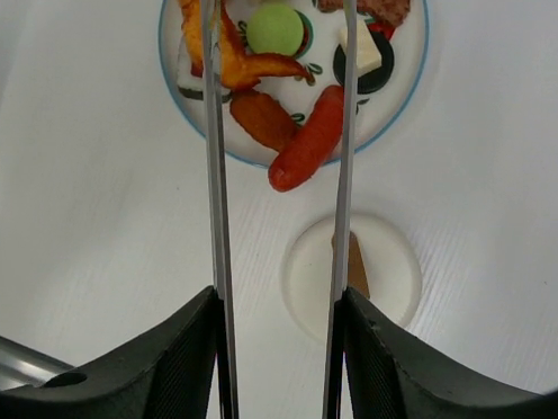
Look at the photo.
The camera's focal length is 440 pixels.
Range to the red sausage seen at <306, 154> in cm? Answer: 30.9
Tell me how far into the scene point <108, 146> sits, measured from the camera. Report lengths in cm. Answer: 37.1
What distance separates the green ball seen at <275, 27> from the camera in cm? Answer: 34.4
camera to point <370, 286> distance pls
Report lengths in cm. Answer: 32.3
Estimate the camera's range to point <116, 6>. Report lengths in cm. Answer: 37.1
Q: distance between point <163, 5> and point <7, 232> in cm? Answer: 23.0
